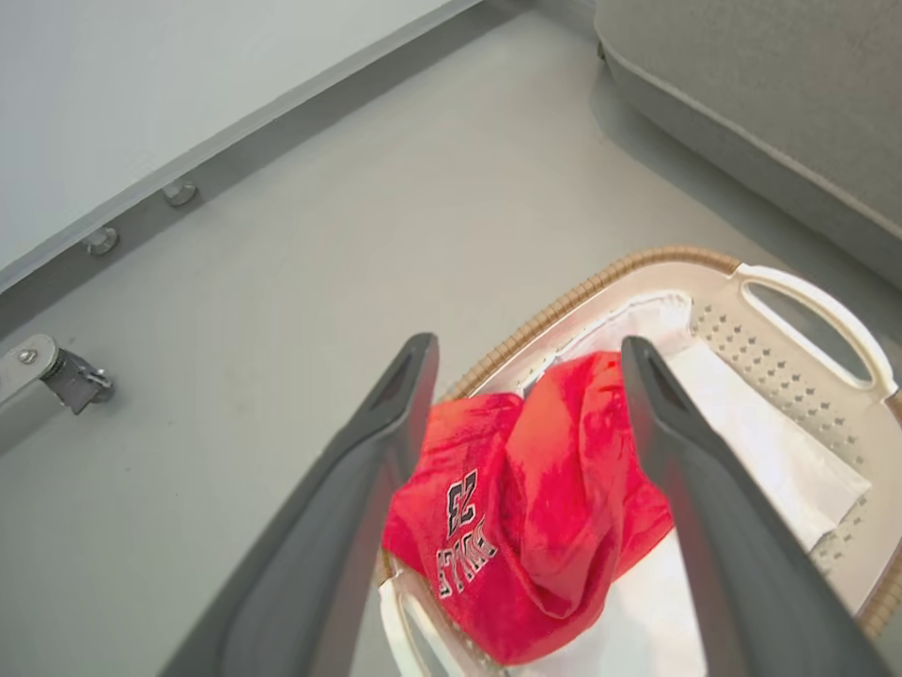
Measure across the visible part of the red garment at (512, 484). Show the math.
Physical size ≈ 13.5 cm
Edges: (483, 396), (565, 644)
Size in the image = √((565 − 483)² + (644 − 396)²) = 261 px
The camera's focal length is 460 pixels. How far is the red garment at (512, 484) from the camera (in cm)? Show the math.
Distance = focal length × physical size / size in the image = 460 × 13.5 / 261 = 23.8 cm
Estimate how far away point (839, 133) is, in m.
0.33
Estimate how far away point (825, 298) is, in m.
0.26
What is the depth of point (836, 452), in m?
0.30
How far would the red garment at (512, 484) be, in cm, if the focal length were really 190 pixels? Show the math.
Distance = focal length × physical size / size in the image = 190 × 13.5 / 261 = 9.8 cm
